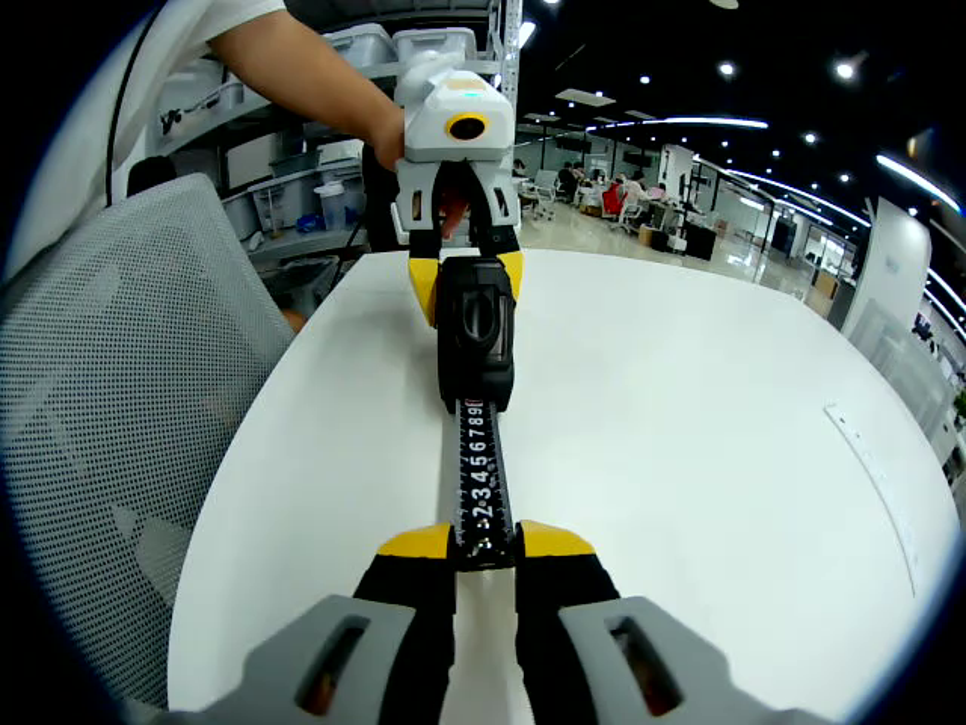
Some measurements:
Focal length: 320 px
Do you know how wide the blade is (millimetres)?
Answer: Probably around 20 mm.
